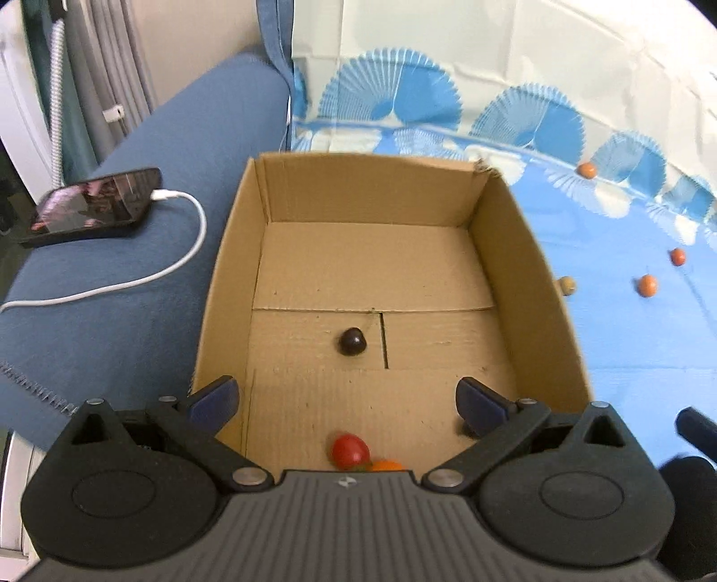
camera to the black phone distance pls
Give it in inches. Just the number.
8.5
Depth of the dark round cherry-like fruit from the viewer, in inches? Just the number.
11.9
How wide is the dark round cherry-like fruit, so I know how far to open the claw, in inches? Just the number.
1.0
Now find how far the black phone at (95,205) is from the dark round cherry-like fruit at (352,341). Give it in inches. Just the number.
10.5
